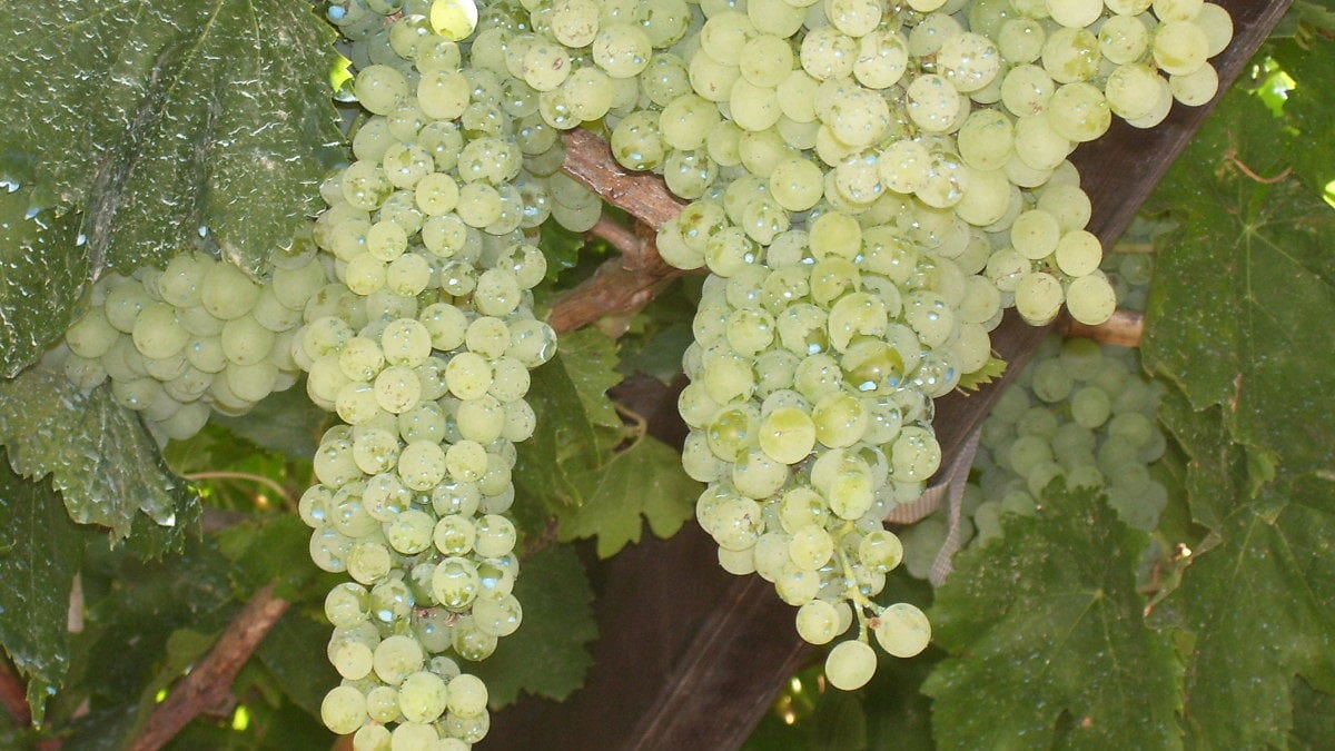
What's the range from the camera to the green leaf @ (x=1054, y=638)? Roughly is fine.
~76 cm
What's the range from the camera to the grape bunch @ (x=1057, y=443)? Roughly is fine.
~83 cm
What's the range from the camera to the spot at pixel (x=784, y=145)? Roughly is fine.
~55 cm
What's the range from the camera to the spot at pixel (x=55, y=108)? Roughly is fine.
~56 cm
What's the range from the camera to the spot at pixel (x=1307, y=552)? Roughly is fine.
~77 cm
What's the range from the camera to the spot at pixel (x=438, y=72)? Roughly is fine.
~56 cm
